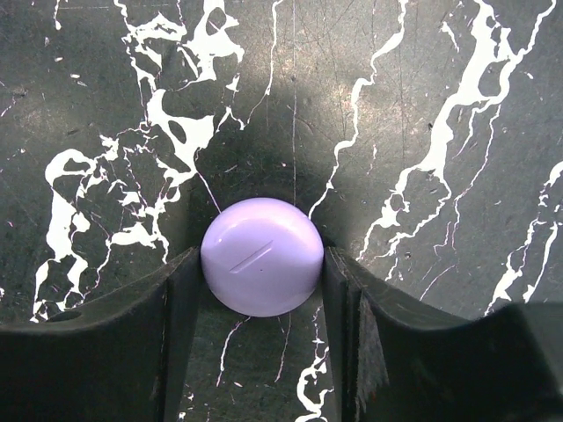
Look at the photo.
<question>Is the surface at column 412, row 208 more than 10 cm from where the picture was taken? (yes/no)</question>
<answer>yes</answer>
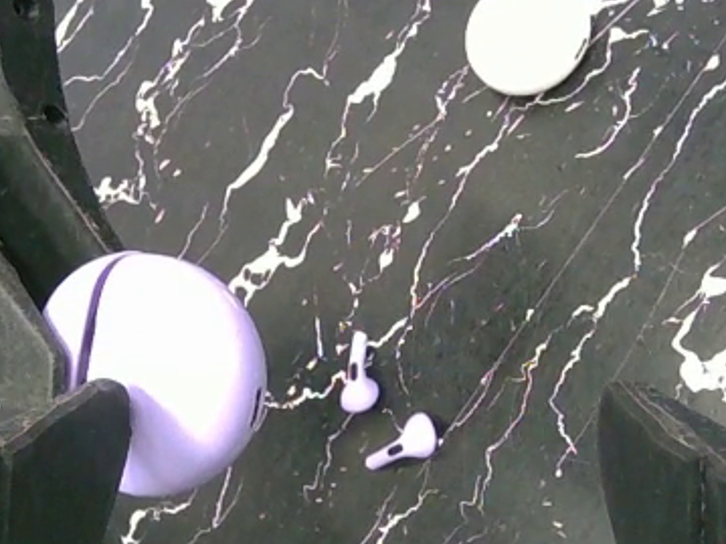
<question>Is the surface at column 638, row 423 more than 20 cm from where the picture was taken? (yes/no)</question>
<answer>no</answer>
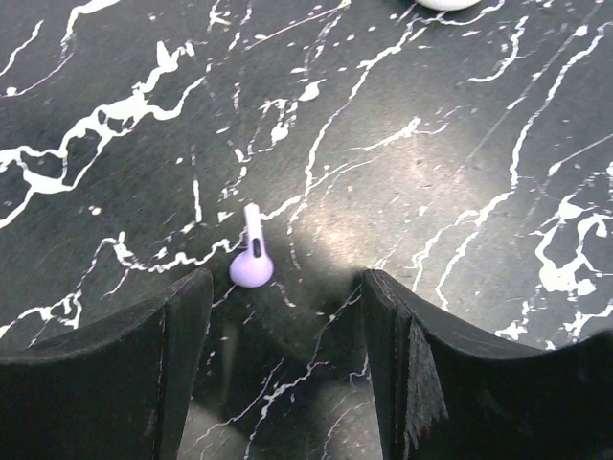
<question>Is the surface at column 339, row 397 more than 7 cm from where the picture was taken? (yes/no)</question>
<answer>yes</answer>
